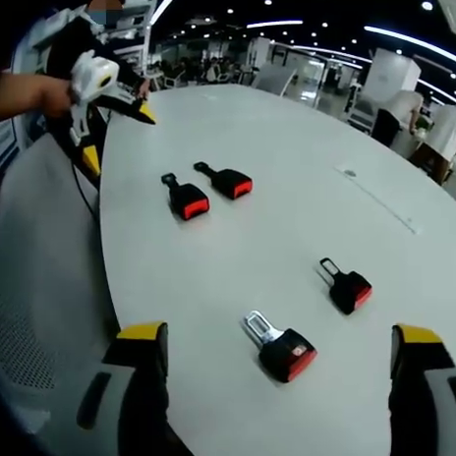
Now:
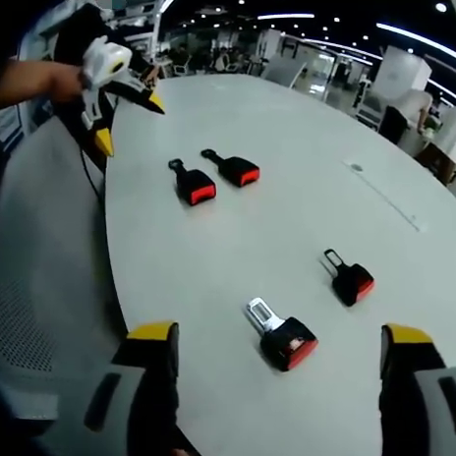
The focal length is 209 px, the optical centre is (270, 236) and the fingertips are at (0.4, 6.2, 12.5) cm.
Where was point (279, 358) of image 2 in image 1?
[279, 369]
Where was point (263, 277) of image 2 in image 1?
[260, 289]
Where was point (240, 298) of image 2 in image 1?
[237, 311]
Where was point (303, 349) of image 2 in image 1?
[302, 360]
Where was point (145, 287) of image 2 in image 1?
[143, 302]
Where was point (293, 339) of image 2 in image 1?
[292, 350]
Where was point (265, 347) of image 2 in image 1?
[264, 359]
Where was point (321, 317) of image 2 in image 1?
[319, 328]
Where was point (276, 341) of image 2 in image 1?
[275, 353]
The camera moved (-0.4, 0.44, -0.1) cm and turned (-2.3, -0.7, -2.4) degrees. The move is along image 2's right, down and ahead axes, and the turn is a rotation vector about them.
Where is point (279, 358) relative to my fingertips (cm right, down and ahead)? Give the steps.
Match in image 1: (279, 369)
Lens distortion: too large to triangulate
Depth by eye: about 18.3 cm
Right of the camera: about 1.0 cm
Down from the camera: about 12.2 cm
Offset = (right, down, depth) - fingertips = (1.0, 12.2, 18.3) - (0.4, 6.2, 12.5) = (0.6, 6.0, 5.8) cm
If I closed now, would that point be between the fingertips? no
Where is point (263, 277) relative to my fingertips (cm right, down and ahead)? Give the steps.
Match in image 1: (260, 289)
Lens distortion: small
Corrected for the turn = (260, 289) rotated by (2.3, 0.7, 2.4) degrees = (261, 280)
Disparity in y = 280 - 277 = 3 px, too small to triangulate
Depth by eye: about 26.1 cm
Right of the camera: about -0.8 cm
Down from the camera: about 5.3 cm
Offset = (right, down, depth) - fingertips = (-0.8, 5.3, 26.1) - (0.4, 6.2, 12.5) = (-1.2, -0.9, 13.6) cm
If I closed now, would that point be between the fingertips? no
